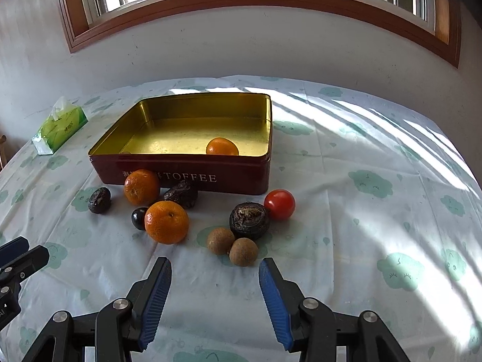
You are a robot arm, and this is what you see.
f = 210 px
[request] If a divider were set up midway between the red tomato located at x=280, y=201 and the orange located at x=166, y=220, which compartment would the red tomato located at x=280, y=201 end up in, from the camera's view: left or right?
(A) left
(B) right
[reply] B
[request] A person stands opposite the camera, facing it. Is 'reach right from the red tomato located at x=280, y=201' the right advice for getting the orange located at x=166, y=220?
(A) no
(B) yes
[reply] B
